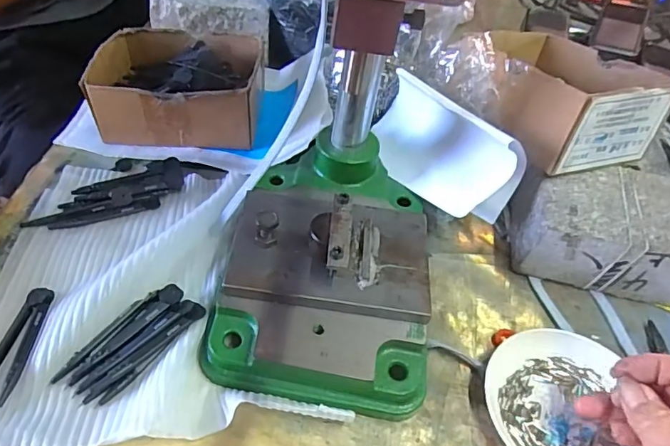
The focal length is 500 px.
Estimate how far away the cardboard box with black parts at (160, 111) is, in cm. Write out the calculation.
Opposite edges: (79, 82), (262, 89)
True span ≈ 19.5 cm
Apparent span = √((262 - 79)² + (89 - 82)²) = 183 px
Distance = focal length · true span / apparent span = 500 · 19.5 / 183 = 53.3 cm
